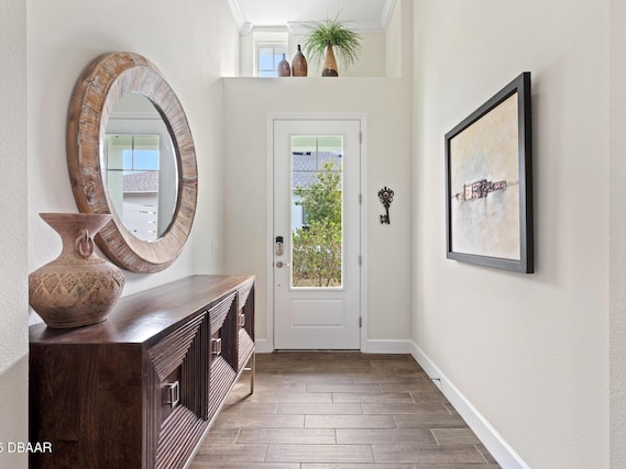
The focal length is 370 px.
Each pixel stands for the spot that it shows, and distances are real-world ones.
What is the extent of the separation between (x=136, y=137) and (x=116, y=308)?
2.74 feet

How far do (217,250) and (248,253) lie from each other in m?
0.32

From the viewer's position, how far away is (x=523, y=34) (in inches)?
62.5

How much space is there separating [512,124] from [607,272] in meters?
0.79

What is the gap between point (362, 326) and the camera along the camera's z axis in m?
3.45

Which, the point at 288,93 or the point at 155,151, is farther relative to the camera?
the point at 288,93

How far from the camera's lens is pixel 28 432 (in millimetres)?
906

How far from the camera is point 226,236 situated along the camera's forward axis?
3457 millimetres

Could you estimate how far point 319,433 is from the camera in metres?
2.05

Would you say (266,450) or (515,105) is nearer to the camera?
(515,105)

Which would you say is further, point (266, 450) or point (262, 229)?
point (262, 229)

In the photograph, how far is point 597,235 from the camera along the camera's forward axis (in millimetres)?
1169

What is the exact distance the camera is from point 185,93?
2.49 m

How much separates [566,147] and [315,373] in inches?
91.8

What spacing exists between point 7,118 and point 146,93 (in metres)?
1.12

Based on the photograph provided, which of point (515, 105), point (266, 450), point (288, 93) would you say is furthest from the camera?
point (288, 93)

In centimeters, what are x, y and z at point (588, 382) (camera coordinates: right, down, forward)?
(91, 49, 121)

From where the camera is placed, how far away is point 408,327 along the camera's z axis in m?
3.43

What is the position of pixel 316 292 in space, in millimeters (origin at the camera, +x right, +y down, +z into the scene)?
(32, 555, 3486)

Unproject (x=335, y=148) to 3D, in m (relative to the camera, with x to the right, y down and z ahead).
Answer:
(0.21, -0.81, 3.47)

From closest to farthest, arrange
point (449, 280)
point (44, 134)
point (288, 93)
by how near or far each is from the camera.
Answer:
point (44, 134), point (449, 280), point (288, 93)

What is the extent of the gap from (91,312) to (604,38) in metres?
1.78

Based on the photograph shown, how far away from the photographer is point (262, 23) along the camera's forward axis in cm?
400
